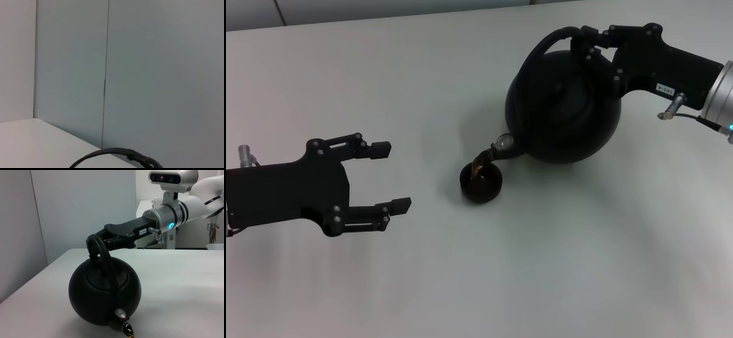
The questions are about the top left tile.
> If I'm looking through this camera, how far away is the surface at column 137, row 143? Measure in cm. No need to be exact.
55 cm
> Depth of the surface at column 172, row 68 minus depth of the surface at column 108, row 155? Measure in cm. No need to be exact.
-11 cm
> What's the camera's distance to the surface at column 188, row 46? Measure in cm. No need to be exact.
44 cm
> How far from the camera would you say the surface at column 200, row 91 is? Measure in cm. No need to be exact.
43 cm
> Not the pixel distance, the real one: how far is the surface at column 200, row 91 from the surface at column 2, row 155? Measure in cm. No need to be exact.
49 cm
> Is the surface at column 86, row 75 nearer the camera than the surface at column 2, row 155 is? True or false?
false
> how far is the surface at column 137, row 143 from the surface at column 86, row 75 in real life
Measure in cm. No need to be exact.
26 cm
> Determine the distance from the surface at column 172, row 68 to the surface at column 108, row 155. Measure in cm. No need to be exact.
29 cm
